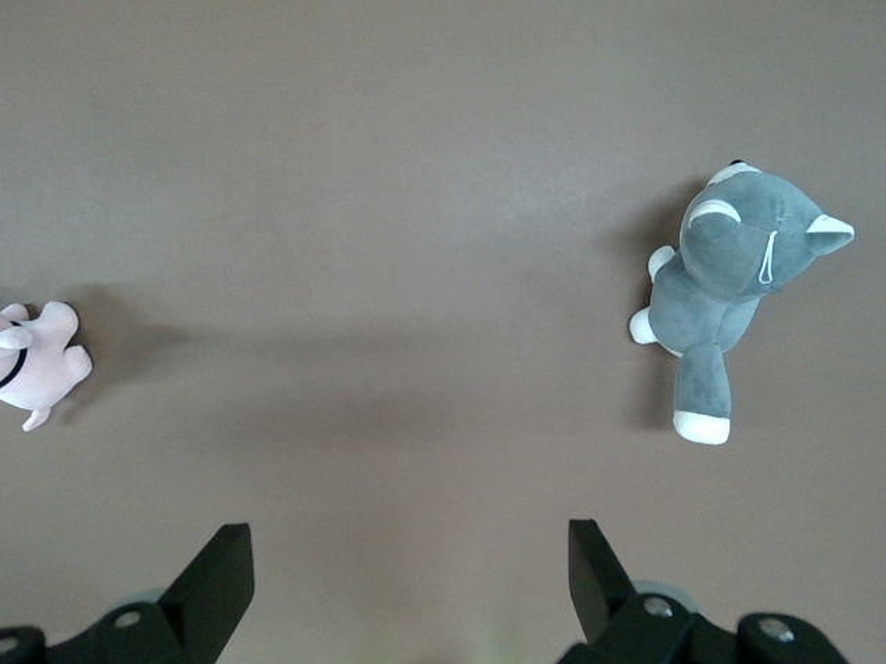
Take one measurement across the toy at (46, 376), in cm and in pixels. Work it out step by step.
Physical size ≈ 13.5 cm
Opposite edges: (46, 305), (46, 419)
Size in the image = 419 - 305 = 114 px
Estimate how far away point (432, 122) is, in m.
0.58
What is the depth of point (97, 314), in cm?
61.9
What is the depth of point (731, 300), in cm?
49.7
